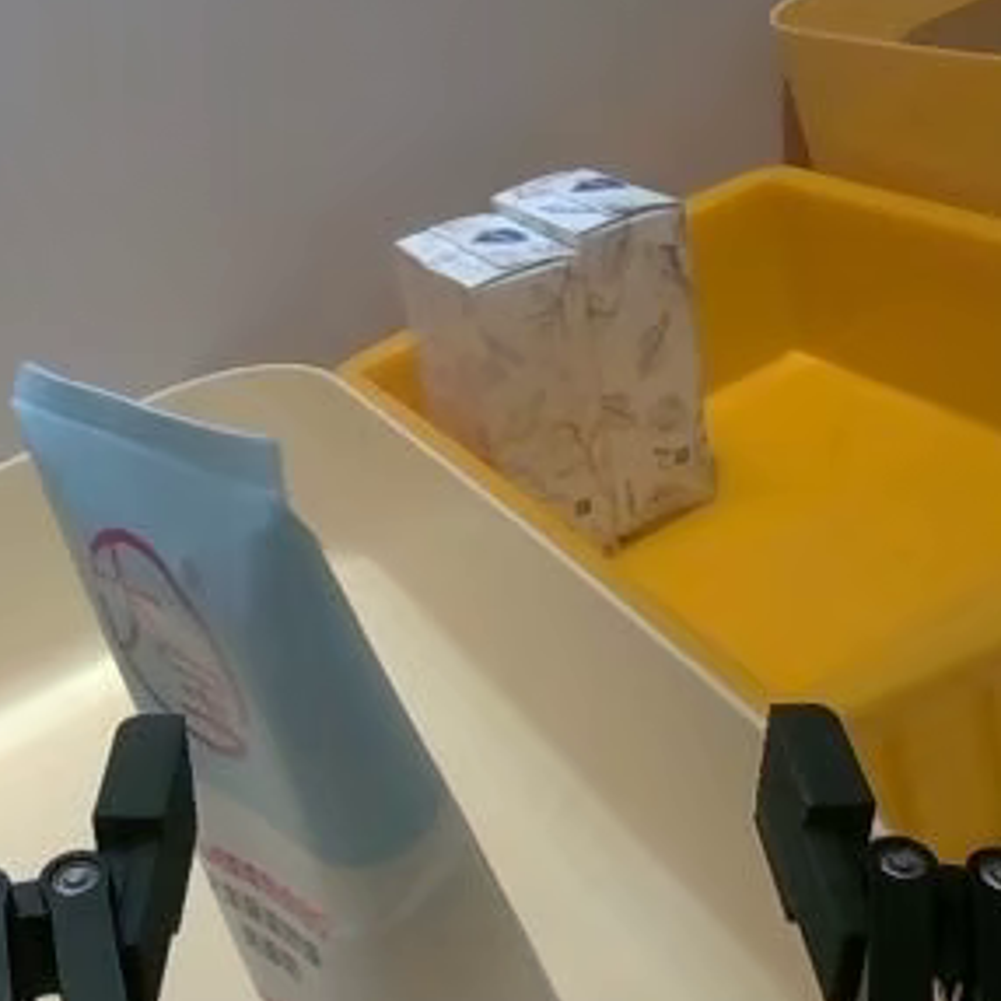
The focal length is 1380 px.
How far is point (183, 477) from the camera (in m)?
0.171
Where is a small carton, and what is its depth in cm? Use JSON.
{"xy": [624, 229], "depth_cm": 39.0}
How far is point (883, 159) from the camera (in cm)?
44.0
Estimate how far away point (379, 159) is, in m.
0.453
